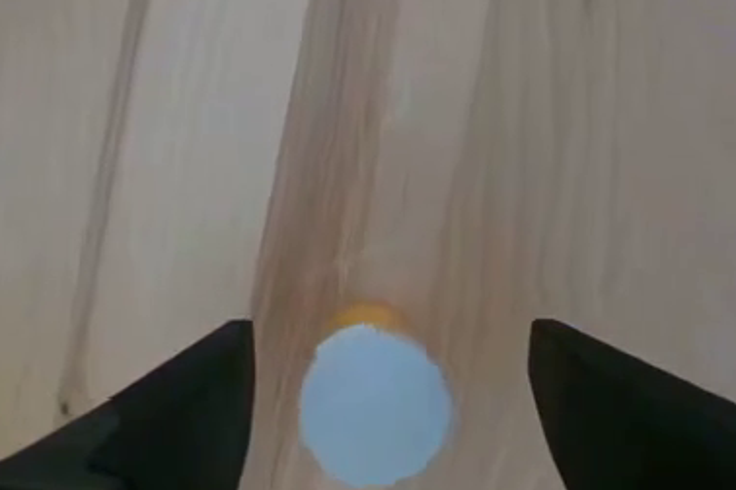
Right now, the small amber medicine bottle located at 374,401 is 0.01 meters from the gripper tips.
